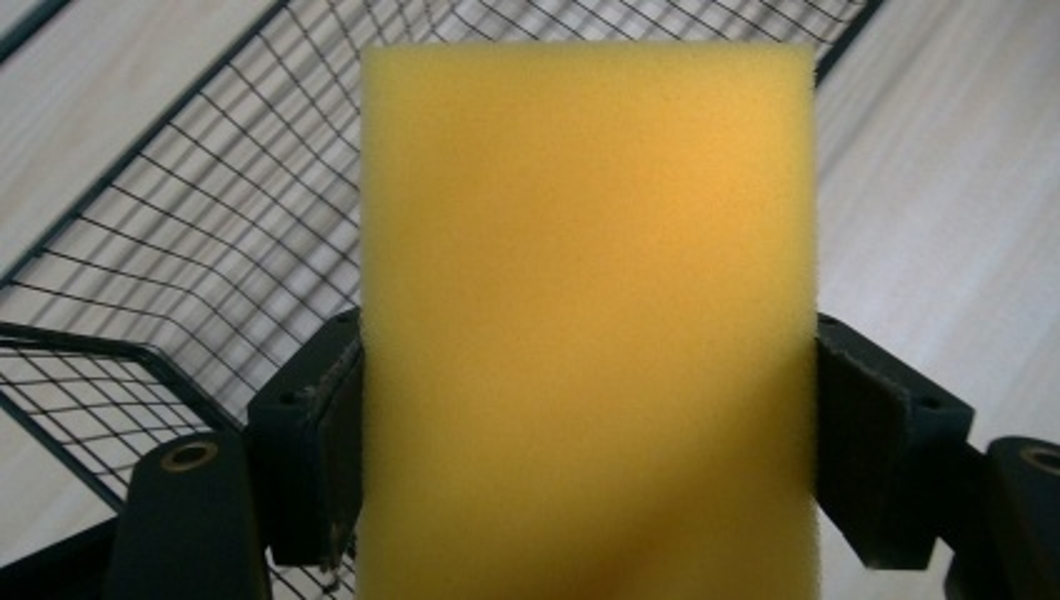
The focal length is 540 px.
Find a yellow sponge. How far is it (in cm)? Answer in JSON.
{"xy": [586, 181], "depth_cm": 7.2}
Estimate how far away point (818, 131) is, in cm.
23.6
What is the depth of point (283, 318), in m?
0.226
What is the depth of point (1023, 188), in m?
0.230
